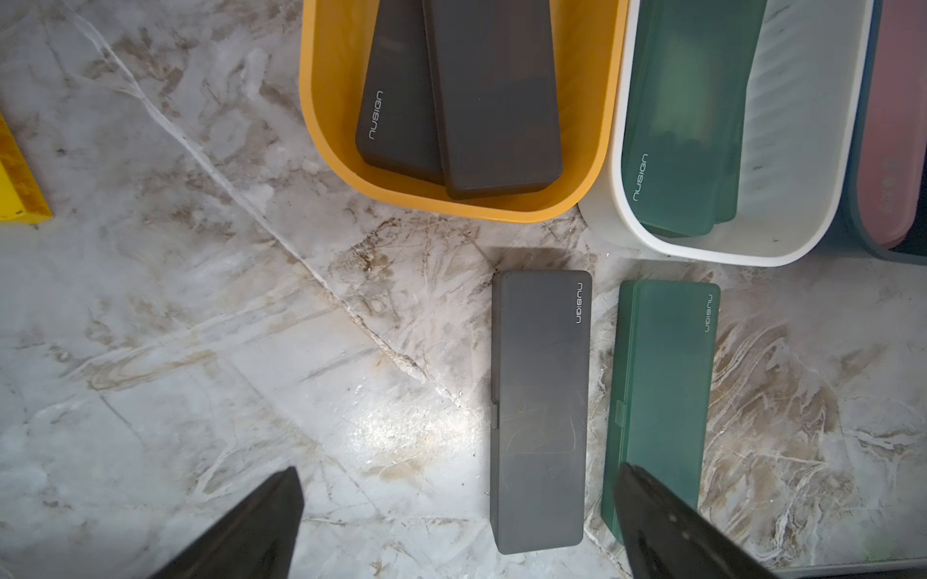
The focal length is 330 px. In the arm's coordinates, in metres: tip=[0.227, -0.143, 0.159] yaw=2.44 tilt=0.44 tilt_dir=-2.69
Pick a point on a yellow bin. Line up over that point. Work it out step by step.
Yellow bin: at (587, 22)
Going straight down, the gripper lands at: (420, 360)
Error right in the image ≈ 0.102 m
Error up in the image ≈ 0.204 m
Image right, in the arm's axes = (cos(yaw), sin(yaw)) = (cos(2.44), sin(2.44)) = (-0.764, 0.645)
Image up, in the arm's axes = (-sin(yaw), cos(yaw)) = (-0.645, -0.764)
Move = error right * image right + error up * image up = 0.102 * (-0.764, 0.645) + 0.204 * (-0.645, -0.764) = (-0.210, -0.090) m
Target = tip + move = (0.227, -0.143) + (-0.210, -0.090) = (0.017, -0.233) m
Distance to move = sqrt((-0.210)^2 + (-0.090)^2) = 0.228 m
Lined up before moving (within 0.02 m)? 0.228 >= 0.02, so no
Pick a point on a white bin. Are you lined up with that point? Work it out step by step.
White bin: at (803, 87)
Going straight down, the gripper lands at: (420, 360)
Error right in the image ≈ 0.262 m
Error up in the image ≈ 0.180 m
Image right, in the arm's axes = (cos(yaw), sin(yaw)) = (cos(2.44), sin(2.44)) = (-0.764, 0.645)
Image up, in the arm's axes = (-sin(yaw), cos(yaw)) = (-0.645, -0.764)
Move = error right * image right + error up * image up = 0.262 * (-0.764, 0.645) + 0.180 * (-0.645, -0.764) = (-0.316, 0.031) m
Target = tip + move = (0.227, -0.143) + (-0.316, 0.031) = (-0.089, -0.112) m
Distance to move = sqrt((-0.316)^2 + 0.031^2) = 0.318 m
Lined up (within 0.02 m)? 0.318 >= 0.02, so no
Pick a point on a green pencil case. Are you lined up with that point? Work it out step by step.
Green pencil case: at (667, 312)
Going straight down, the gripper lands at: (420, 360)
Error right in the image ≈ 0.182 m
Error up in the image ≈ 0.032 m
Image right, in the arm's axes = (cos(yaw), sin(yaw)) = (cos(2.44), sin(2.44)) = (-0.764, 0.645)
Image up, in the arm's axes = (-sin(yaw), cos(yaw)) = (-0.645, -0.764)
Move = error right * image right + error up * image up = 0.182 * (-0.764, 0.645) + 0.032 * (-0.645, -0.764) = (-0.160, 0.093) m
Target = tip + move = (0.227, -0.143) + (-0.160, 0.093) = (0.067, -0.050) m
Distance to move = sqrt((-0.160)^2 + 0.093^2) = 0.185 m
Lined up (within 0.02 m)? 0.185 >= 0.02, so no
